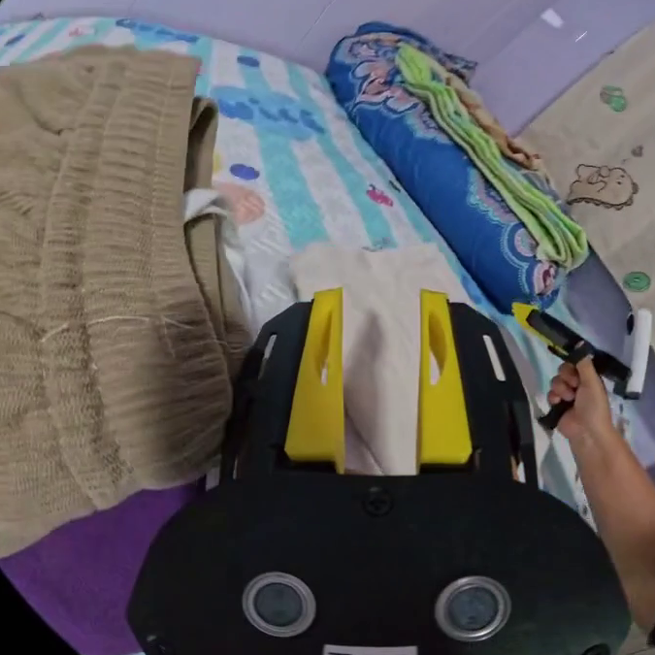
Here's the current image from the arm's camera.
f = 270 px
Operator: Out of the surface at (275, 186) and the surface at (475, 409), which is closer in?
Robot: the surface at (475, 409)
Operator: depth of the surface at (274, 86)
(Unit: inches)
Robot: 17.1 inches
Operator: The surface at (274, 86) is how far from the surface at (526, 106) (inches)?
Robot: 33.2 inches
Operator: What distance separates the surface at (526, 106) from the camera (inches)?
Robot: 21.9 inches
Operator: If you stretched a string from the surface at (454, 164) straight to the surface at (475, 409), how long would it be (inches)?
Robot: 20.8 inches
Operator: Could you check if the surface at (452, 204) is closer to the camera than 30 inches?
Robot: yes
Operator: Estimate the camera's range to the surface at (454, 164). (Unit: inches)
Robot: 16.7 inches
